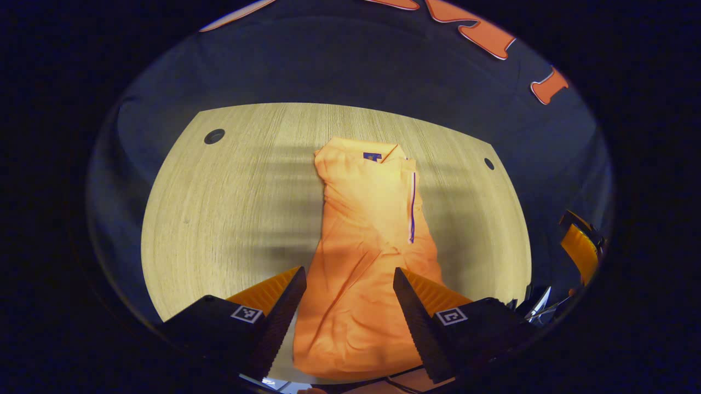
<question>Is the orange shirt at (372, 230) less than 40 centimeters away from where the picture was taken? Write 1 for yes and 0 for no.</question>
<answer>1</answer>
<question>Is the wooden table at (219, 208) less than 57 centimeters away from where the picture was taken? Write 1 for yes and 0 for no.</question>
<answer>1</answer>
<question>Is pixel (414, 313) less than 6.2 centimeters away from where the picture was taken? Write 1 for yes and 0 for no.</question>
<answer>0</answer>
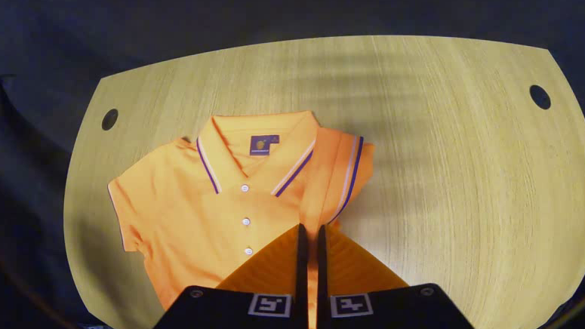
<question>Is the wooden table at (464, 152) less than 20 centimeters away from where the picture was taken? Write 1 for yes and 0 for no.</question>
<answer>0</answer>
<question>Is the orange polo shirt at (193, 212) less than 64 centimeters away from where the picture was taken? Write 1 for yes and 0 for no.</question>
<answer>1</answer>
<question>Is pixel (149, 50) less than 70 centimeters away from where the picture was taken? Write 1 for yes and 0 for no.</question>
<answer>1</answer>
